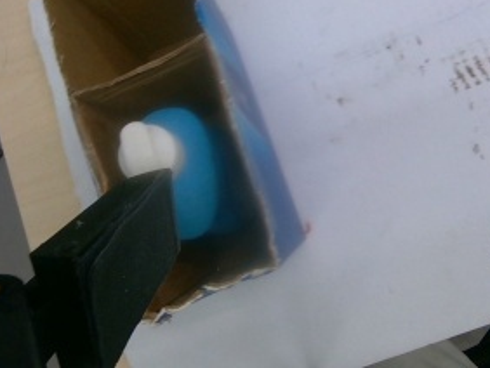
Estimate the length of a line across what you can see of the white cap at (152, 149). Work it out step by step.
Actual size ≈ 3.0 cm
Endpoints: (119, 149), (178, 149)
Apparent size = 178 − 119 = 59 px
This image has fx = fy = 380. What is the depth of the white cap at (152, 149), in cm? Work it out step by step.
Distance from the camera = focal length × actual size ÷ apparent size = 380 × 3.0 ÷ 59 = 19.3 cm
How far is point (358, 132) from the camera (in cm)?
38.9
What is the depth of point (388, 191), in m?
0.381
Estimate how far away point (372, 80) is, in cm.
39.3
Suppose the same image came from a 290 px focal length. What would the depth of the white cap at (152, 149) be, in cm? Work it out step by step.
Distance from the camera = focal length × actual size ÷ apparent size = 290 × 3.0 ÷ 59 = 14.7 cm
